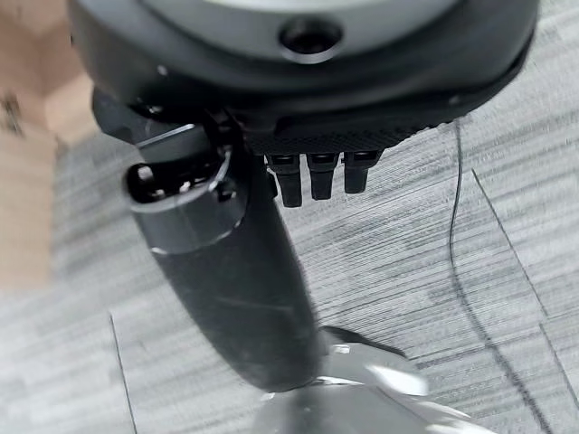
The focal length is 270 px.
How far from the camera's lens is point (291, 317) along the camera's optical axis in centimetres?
8.5

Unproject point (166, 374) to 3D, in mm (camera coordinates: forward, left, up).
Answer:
(595, 266, -321)

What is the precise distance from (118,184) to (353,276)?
617mm

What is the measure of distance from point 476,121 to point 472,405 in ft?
1.678

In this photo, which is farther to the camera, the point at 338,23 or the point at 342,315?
the point at 342,315

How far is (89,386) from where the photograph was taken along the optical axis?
64.0cm

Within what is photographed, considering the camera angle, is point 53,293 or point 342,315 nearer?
point 342,315

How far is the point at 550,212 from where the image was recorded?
1.572 feet

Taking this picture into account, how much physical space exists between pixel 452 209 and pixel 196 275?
56.1 cm

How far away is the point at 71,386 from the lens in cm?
65.2

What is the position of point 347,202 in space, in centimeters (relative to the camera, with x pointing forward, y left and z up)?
(56.4, -12.1, 4.9)

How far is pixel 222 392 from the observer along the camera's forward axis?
1.842 ft

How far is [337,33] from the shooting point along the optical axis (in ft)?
0.133

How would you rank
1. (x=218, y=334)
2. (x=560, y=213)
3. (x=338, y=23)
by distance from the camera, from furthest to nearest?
(x=560, y=213) > (x=218, y=334) > (x=338, y=23)

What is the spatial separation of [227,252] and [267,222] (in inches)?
0.51

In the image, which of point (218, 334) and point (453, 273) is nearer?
point (218, 334)

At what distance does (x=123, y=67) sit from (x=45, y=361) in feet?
3.072

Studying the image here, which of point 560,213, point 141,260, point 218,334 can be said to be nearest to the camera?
point 218,334

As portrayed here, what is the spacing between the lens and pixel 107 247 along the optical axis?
679mm

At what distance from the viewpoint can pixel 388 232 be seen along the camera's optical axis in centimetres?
54.2

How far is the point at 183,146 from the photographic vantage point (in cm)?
5.8

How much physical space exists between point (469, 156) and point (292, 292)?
0.577 m

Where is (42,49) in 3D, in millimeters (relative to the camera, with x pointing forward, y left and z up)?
(716, 654, 473)
